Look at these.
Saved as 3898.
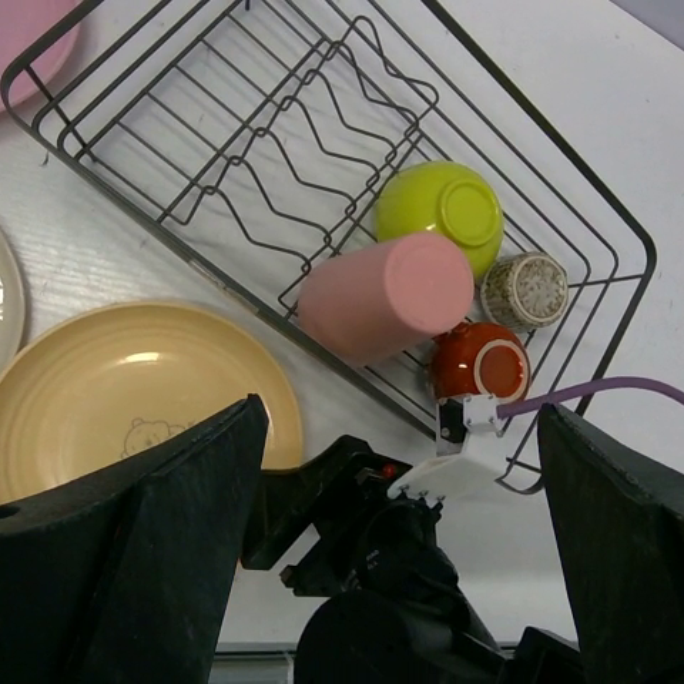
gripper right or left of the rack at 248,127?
Right.

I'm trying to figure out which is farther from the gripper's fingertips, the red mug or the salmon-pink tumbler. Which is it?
The red mug.

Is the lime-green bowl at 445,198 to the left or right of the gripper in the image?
Right.

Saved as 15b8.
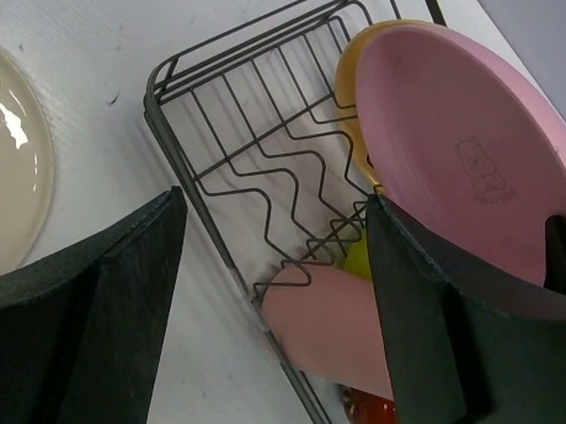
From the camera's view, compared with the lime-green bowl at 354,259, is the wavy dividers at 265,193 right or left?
Left.

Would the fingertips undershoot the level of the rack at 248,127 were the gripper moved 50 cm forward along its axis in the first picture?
No.

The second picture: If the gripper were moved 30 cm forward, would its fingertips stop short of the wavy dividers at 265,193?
No.

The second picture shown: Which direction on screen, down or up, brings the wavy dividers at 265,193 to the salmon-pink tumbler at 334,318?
Down.

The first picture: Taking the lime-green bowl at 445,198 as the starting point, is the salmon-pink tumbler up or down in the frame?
Down.

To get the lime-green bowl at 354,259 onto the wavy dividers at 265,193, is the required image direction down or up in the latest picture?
Up.

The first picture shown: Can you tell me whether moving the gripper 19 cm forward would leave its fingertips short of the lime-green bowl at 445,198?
Yes.

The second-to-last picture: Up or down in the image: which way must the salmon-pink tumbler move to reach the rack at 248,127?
Up.

